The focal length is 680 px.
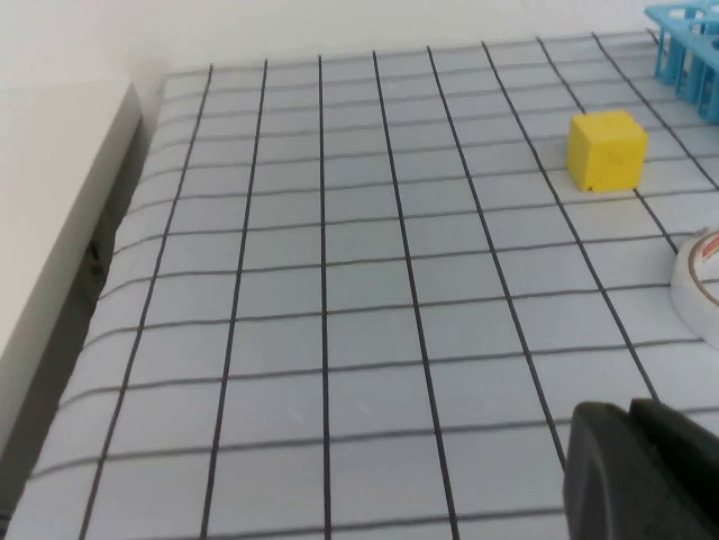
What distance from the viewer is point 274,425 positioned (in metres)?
0.329

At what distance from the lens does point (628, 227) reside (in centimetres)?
43.3

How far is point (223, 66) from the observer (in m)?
0.689

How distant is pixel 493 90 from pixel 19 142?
16.55 inches

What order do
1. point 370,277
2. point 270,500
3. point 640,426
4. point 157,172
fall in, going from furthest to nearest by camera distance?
point 157,172, point 370,277, point 270,500, point 640,426

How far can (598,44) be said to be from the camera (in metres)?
0.665

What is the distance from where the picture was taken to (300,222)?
465mm

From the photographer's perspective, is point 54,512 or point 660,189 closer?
point 54,512

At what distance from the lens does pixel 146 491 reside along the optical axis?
306mm

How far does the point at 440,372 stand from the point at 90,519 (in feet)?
0.573

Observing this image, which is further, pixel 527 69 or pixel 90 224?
pixel 527 69

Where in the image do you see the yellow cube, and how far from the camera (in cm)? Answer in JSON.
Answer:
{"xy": [607, 150], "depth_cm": 44.4}

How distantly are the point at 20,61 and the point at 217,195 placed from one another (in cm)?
34.6

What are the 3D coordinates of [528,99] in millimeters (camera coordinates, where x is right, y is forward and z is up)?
(141, 585, 151)

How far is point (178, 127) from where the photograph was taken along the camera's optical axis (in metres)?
0.591

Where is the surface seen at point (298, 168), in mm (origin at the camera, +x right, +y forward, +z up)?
(-49, 522, 83)

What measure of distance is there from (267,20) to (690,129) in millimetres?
392

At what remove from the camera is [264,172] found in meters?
0.519
